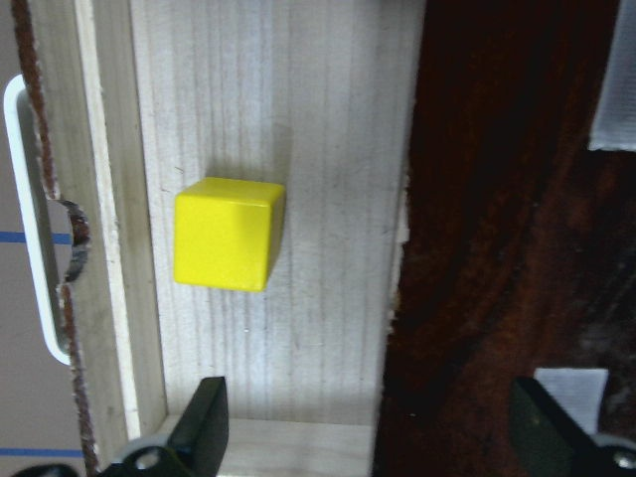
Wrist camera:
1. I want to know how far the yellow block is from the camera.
Somewhere near 22.7 centimeters.
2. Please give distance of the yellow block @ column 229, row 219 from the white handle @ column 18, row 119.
Estimated: 12.1 centimeters.
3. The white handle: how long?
It comes to about 15.7 centimeters.
